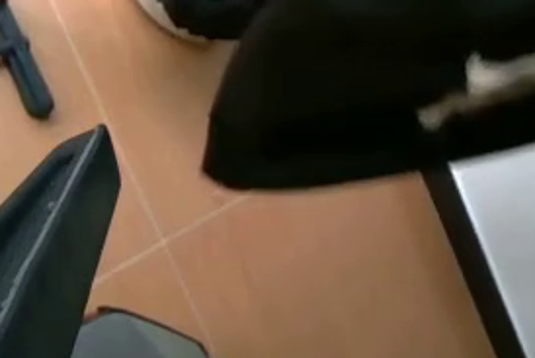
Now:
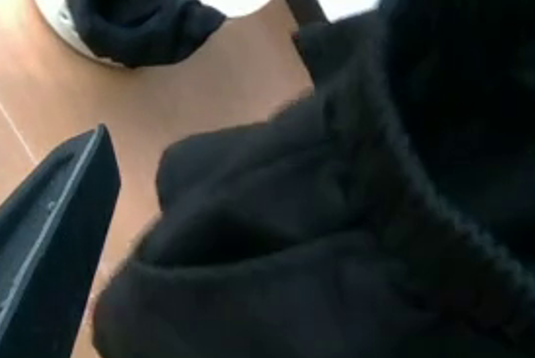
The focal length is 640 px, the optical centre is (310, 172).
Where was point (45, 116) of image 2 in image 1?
[119, 78]
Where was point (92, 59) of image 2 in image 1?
[168, 31]
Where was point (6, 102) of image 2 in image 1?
[86, 61]
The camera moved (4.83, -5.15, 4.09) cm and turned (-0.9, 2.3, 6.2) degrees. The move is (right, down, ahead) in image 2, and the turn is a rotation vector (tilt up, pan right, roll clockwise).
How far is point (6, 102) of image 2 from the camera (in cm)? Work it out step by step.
Match in image 1: (86, 61)
Lens distortion: small
Corrected for the turn = (86, 61) rotated by (0.9, -2.3, -6.2) degrees = (45, 76)
Disparity in x = 45 - 6 = 39 px
Pixels from centre = 45 - 310 = -265 px
Depth = (focal length * move right - pixels from centre * move ahead) / disparity = (640 * 4.83 - (-265) * 4.09) / 39 = (3091.2 - (-1083.85)) / 39 = 4175.05 / 39 = 107.1 cm
